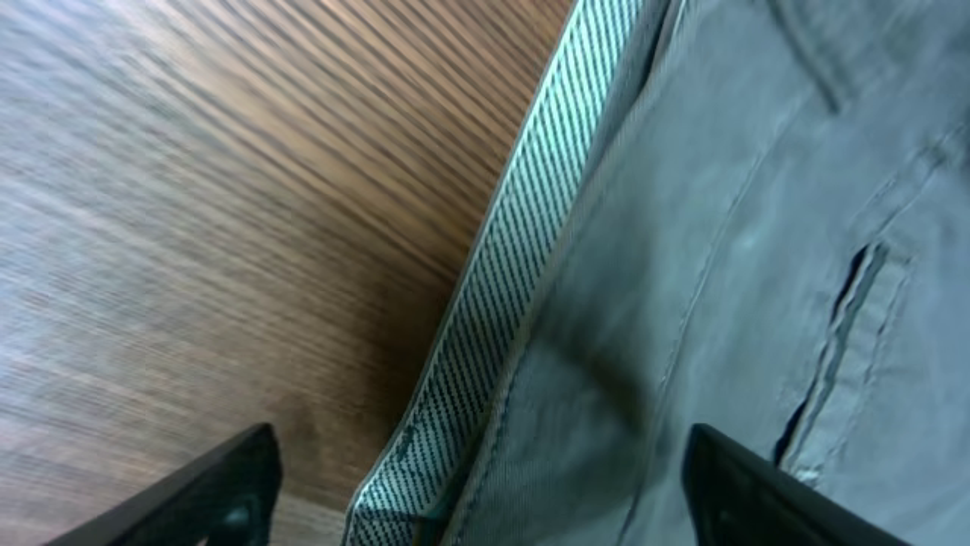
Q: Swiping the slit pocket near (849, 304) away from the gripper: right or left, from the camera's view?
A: right
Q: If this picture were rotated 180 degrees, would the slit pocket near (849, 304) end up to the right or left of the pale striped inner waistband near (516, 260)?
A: left
